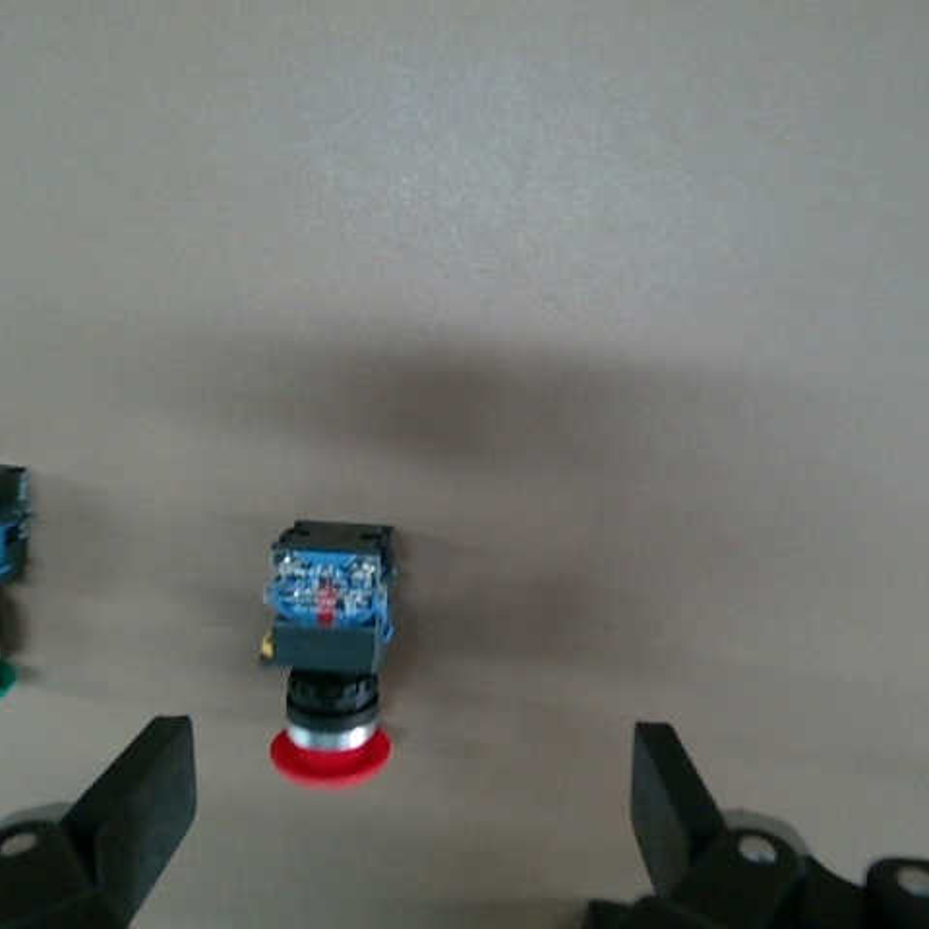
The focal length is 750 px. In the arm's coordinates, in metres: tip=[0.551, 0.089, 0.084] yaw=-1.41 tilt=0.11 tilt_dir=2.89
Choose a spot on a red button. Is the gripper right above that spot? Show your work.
Red button: pixel (329, 746)
Where the gripper would land: (446, 588)
Offset right in the picture ≈ -0.035 m
Offset up in the picture ≈ -0.040 m
Picture right, in the arm's axes = (cos(yaw), sin(yaw)) = (cos(-1.41), sin(-1.41)) = (0.160, -0.987)
Picture up, in the arm's axes = (-sin(yaw), cos(yaw)) = (0.987, 0.160)
Move = offset right × picture right + offset up × picture up = -0.035 × (0.160, -0.987) + (-0.040) × (0.987, 0.160) = (-0.045, 0.028) m
Target = tip + move = (0.551, 0.089) + (-0.045, 0.028) = (0.506, 0.117) m
Distance to move = √((-0.045)² + 0.028²) = 0.053 m
Lined up (within 0.02 m)? 0.053 ≥ 0.02, so no
